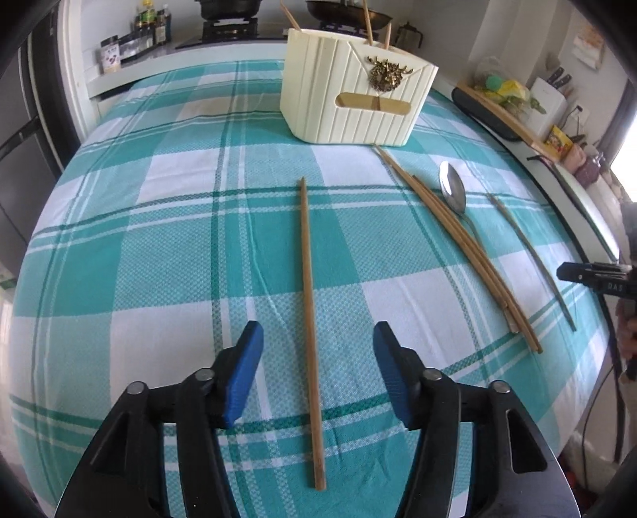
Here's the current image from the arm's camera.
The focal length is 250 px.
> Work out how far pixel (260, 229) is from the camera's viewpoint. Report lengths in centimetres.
approx. 17.9 cm
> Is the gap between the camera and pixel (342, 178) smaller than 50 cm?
yes
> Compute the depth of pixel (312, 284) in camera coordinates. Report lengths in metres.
approx. 0.162 m
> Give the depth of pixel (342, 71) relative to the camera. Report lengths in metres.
approx. 0.182 m
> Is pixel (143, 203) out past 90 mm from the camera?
yes
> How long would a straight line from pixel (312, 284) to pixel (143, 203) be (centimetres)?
approx. 16.6 cm
